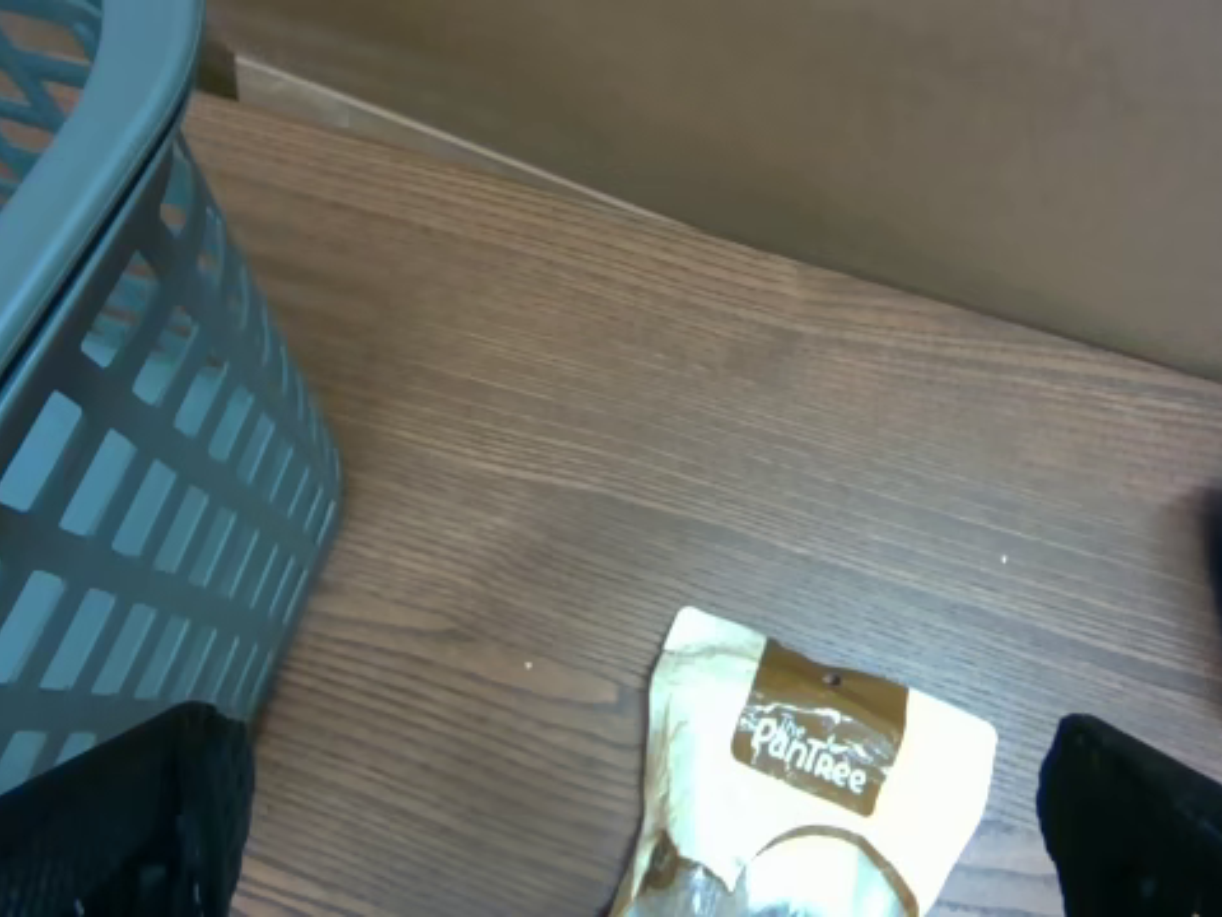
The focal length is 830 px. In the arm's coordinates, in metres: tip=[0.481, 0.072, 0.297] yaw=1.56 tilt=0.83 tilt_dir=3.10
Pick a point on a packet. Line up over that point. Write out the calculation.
Packet: pixel (818, 767)
Where the gripper would land: (612, 780)
Gap right in the picture ≈ 0.090 m
Gap up in the picture ≈ 0.005 m
Picture right, in the arm's axes = (cos(yaw), sin(yaw)) = (cos(1.56), sin(1.56)) = (0.011, 1.000)
Picture up, in the arm's axes = (-sin(yaw), cos(yaw)) = (-1.000, 0.011)
Move = gap right × picture right + gap up × picture up = 0.090 × (0.011, 1.000) + 0.005 × (-1.000, 0.011) = (-0.004, 0.090) m
Goal = tip + move = (0.481, 0.072) + (-0.004, 0.090) = (0.477, 0.162) m
Length of the move = √((-0.004)² + 0.090²) = 0.090 m
Lined up before the move (within 0.02 m)? 0.090 ≥ 0.02, so no
